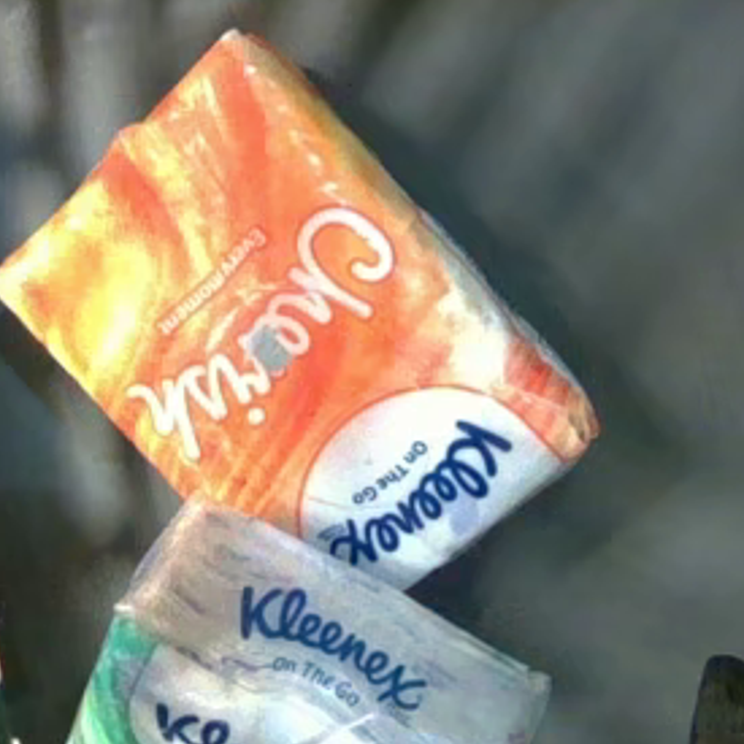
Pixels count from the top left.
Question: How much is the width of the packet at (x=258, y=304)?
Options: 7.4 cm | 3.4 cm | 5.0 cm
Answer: 5.0 cm

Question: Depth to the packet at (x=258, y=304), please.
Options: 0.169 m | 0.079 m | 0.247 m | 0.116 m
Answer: 0.116 m

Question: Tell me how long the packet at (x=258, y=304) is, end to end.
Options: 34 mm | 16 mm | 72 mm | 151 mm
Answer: 72 mm

